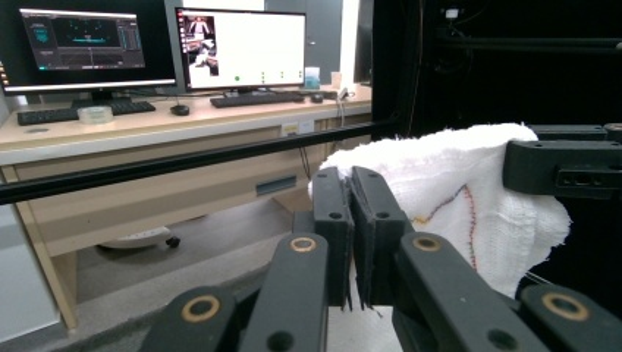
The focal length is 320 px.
Tell me the distance from the viewpoint to the surface at (x=82, y=294). Answer in metres.

1.35 m

Tell me the distance from the viewpoint to the surface at (x=201, y=160). Answer in metres.

0.90 m

Tell me the distance from the viewpoint to the surface at (x=255, y=245). Answer in metres.

1.68 m

